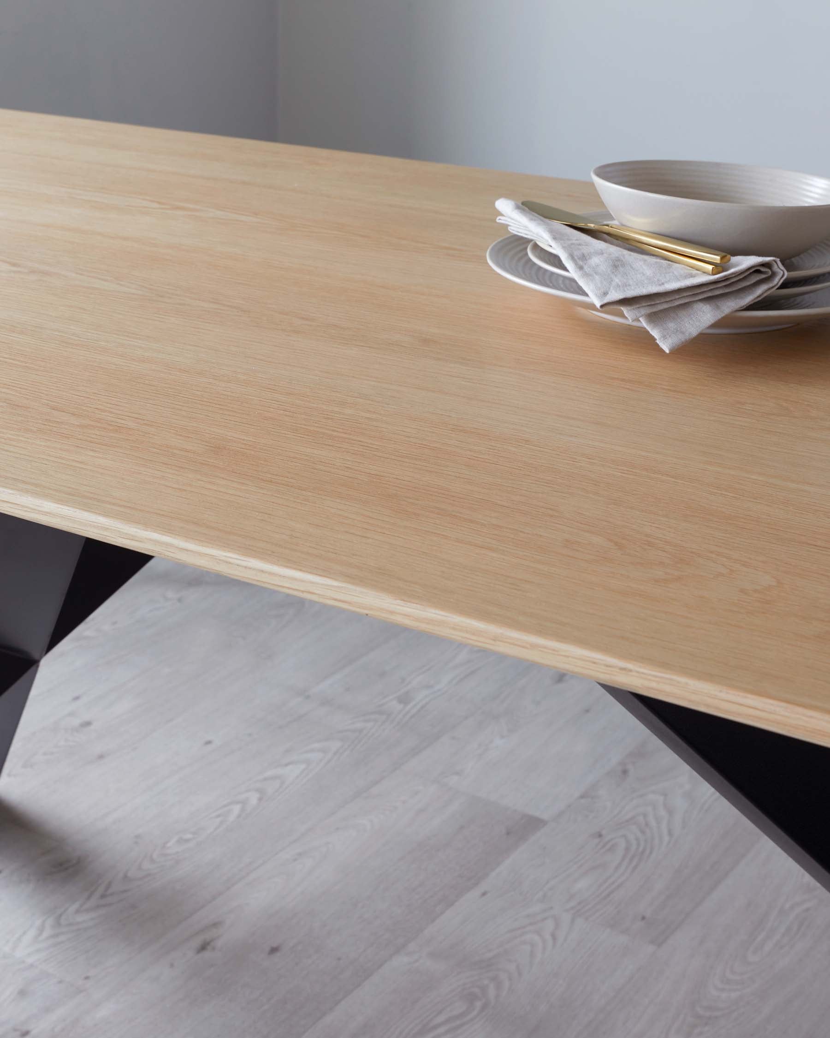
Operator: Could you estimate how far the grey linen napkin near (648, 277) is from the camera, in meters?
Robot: 1.107 m
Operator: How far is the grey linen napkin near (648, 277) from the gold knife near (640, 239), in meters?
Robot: 0.070 m
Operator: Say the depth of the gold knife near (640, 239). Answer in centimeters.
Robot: 116.8 cm
